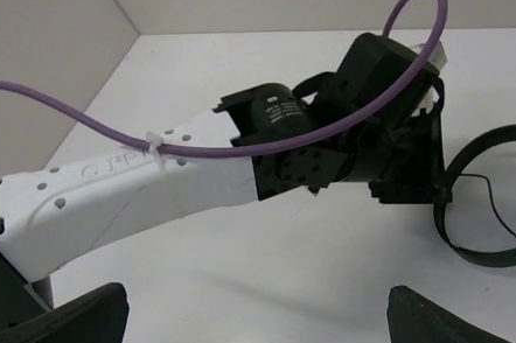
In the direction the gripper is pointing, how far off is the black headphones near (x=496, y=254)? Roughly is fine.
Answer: 20 cm from the fingertips.
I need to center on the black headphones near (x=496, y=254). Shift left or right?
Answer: Should be right.
